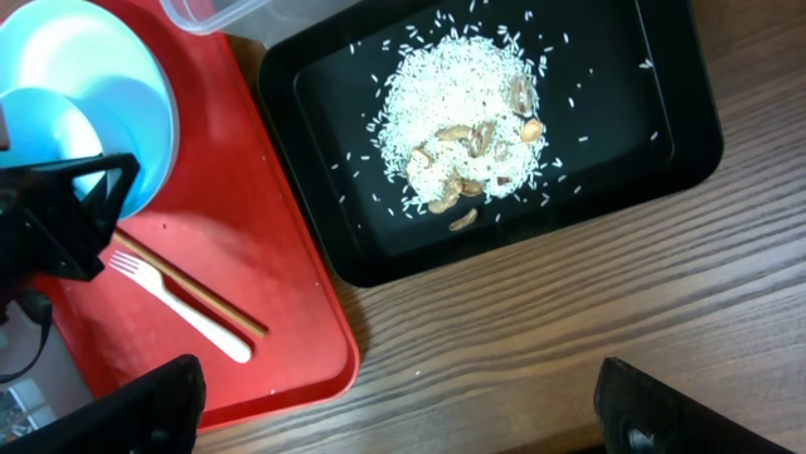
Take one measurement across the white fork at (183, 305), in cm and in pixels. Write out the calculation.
Actual size ≈ 16.1 cm
Opposite edges: (115, 253), (250, 356)
Size in pixels = √((250 − 115)² + (356 − 253)²) = 170 px
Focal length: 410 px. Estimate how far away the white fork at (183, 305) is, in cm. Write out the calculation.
Distance from the camera = focal length × actual size / size in pixels = 410 × 16.1 / 170 = 38.8 cm
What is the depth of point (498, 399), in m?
0.35
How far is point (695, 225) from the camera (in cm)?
29.5
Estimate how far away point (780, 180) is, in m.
0.28
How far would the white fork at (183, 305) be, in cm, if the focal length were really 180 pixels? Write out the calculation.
Distance from the camera = focal length × actual size / size in pixels = 180 × 16.1 / 170 = 17.0 cm
